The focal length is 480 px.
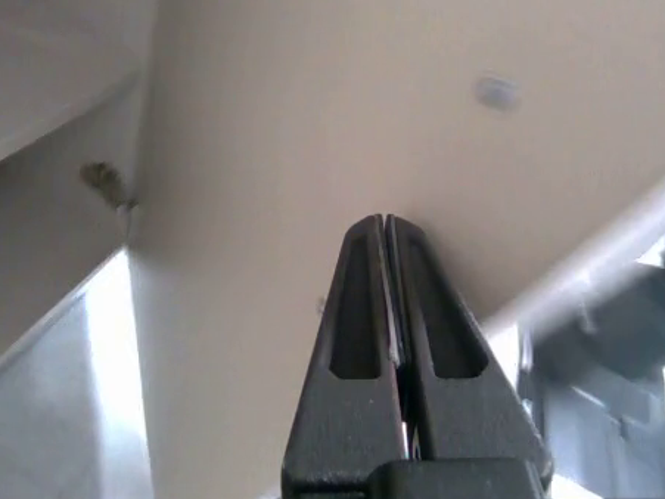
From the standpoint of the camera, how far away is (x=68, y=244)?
0.628 m

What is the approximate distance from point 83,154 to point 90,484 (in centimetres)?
40.9

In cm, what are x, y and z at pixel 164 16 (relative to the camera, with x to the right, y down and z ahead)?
(-14.5, -20.1, 42.1)

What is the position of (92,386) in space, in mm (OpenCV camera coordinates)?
(-331, 188, 667)

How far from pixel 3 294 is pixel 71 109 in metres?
0.284

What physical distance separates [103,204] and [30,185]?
11.2 cm

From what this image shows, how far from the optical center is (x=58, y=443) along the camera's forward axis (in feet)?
1.983

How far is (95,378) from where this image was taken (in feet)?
2.210

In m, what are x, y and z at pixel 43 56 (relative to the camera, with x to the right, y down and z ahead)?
(-0.247, -0.165, 0.418)

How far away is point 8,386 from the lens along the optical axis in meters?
0.611

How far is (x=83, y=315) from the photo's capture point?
2.305 ft

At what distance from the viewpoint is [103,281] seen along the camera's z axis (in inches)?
29.21

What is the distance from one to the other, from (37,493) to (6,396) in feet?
0.412

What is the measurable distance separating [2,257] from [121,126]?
0.755 feet

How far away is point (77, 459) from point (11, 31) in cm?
49.5

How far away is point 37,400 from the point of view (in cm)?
61.7

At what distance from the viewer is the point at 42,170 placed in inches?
23.97

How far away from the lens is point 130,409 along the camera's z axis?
67.0cm
